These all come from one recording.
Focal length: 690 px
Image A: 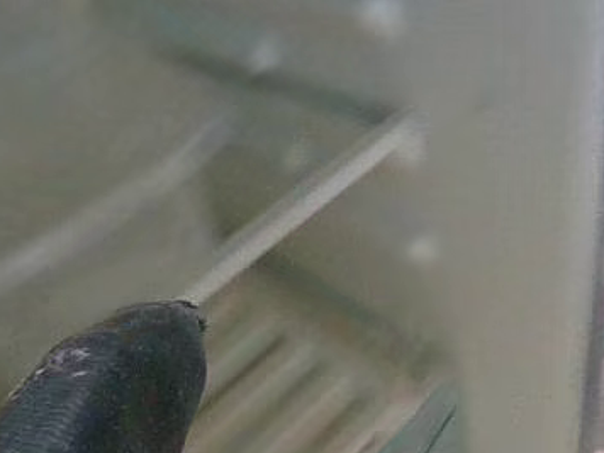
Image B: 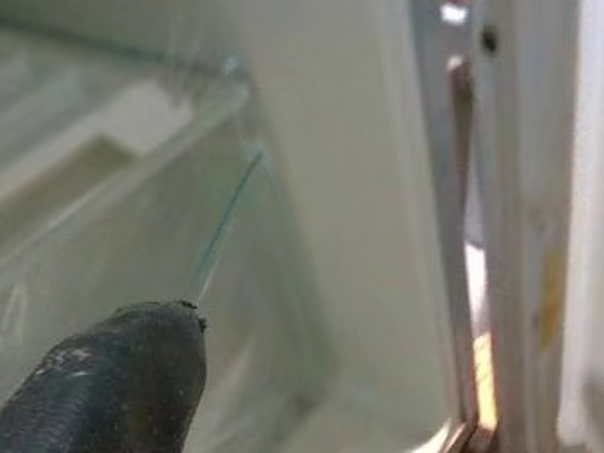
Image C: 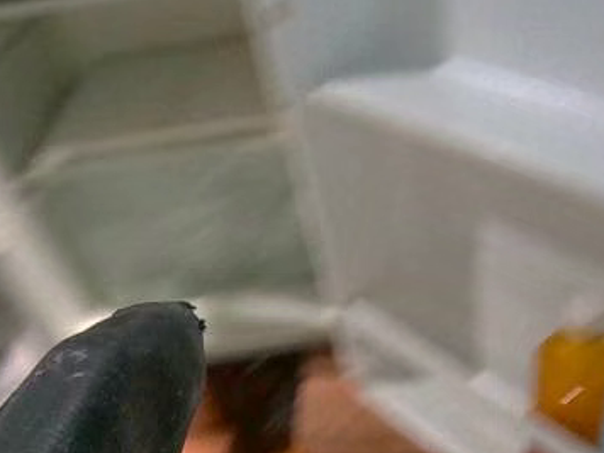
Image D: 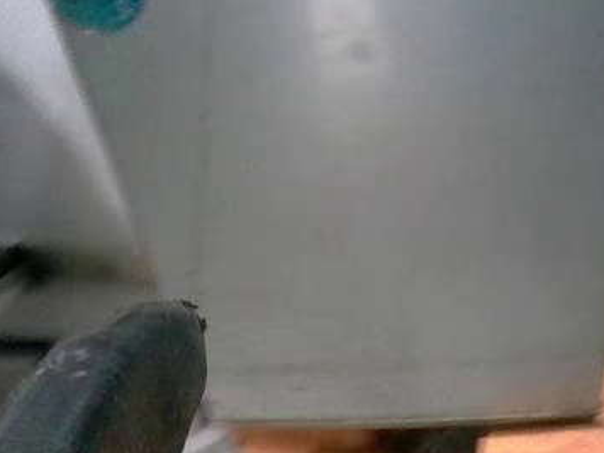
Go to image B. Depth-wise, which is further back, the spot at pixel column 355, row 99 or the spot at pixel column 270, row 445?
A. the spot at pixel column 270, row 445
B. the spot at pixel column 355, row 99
A.
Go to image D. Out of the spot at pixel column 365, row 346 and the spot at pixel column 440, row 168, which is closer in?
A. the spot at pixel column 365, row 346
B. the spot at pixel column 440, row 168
B.
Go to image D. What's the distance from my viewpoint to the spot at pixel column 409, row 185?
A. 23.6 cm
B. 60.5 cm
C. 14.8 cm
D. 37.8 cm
B.
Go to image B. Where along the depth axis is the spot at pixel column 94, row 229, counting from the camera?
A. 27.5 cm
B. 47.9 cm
A.
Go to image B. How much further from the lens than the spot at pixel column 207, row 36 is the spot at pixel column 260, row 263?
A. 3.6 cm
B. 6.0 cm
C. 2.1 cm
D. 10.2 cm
B.
